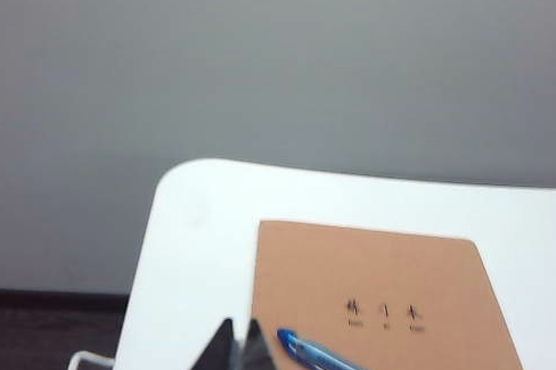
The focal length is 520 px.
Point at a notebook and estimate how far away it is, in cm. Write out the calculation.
Position in the image: (405, 304)
Edges: (253, 312), (500, 312)
Apparent size = 500 - 253 = 247 px
True size: about 17.7 cm
Depth = focal length * true size / apparent size = 520 * 17.7 / 247 = 37.3 cm
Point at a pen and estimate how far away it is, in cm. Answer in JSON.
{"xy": [316, 358], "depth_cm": 32.0}
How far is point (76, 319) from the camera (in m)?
1.16
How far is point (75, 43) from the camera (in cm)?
78.2
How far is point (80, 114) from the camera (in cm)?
85.4
